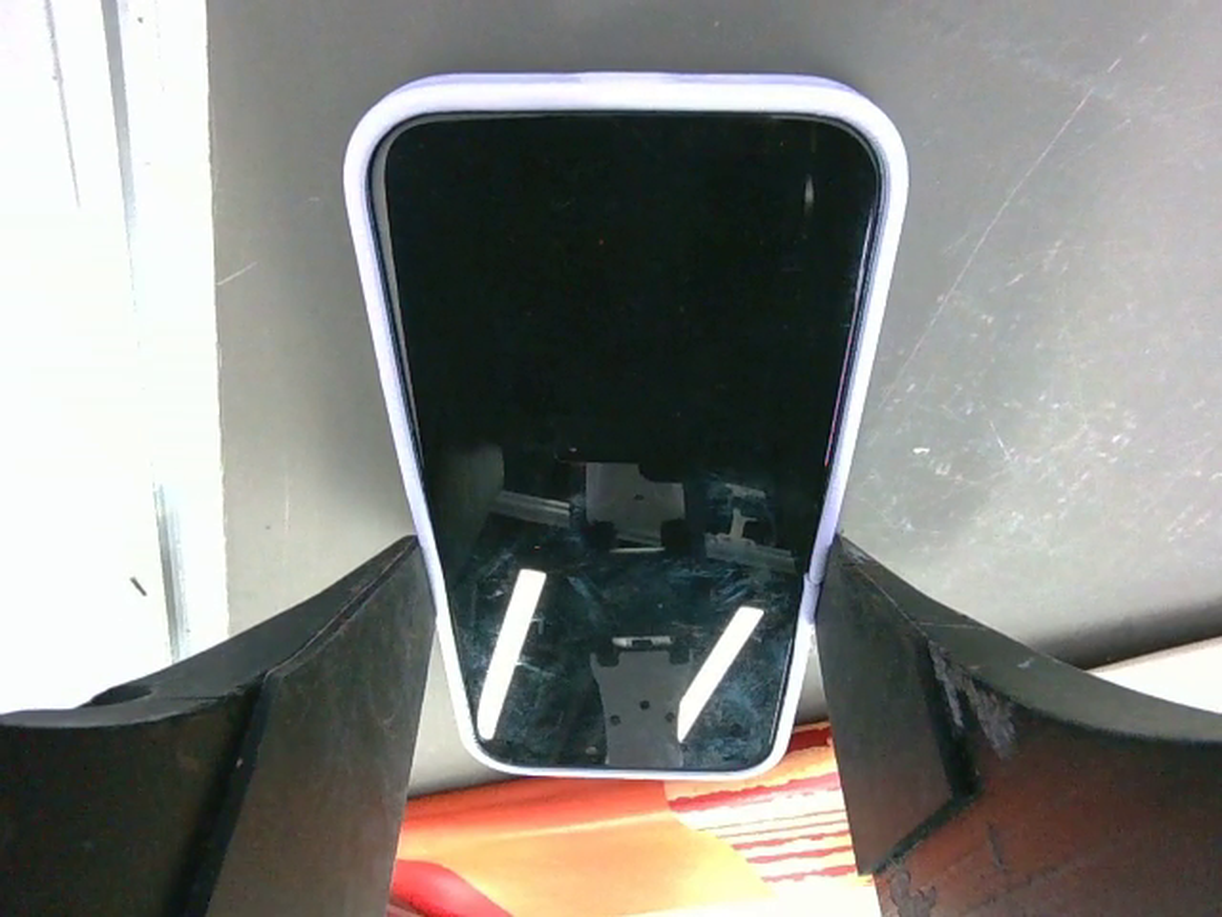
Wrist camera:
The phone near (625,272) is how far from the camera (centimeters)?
10.9
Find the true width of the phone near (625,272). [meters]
0.076
